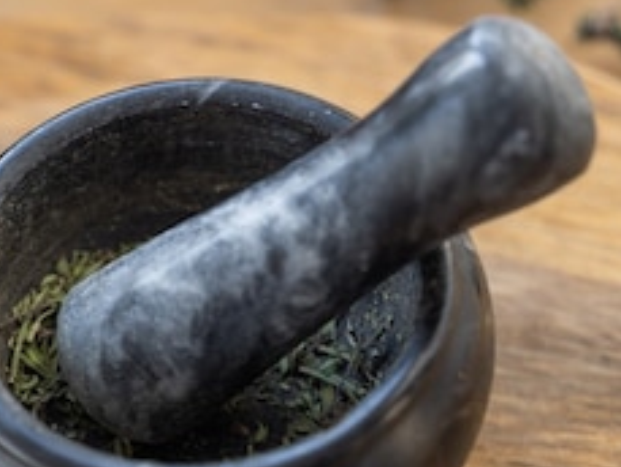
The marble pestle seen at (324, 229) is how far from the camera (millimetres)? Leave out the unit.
558
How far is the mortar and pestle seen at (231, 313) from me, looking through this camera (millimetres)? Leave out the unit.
570
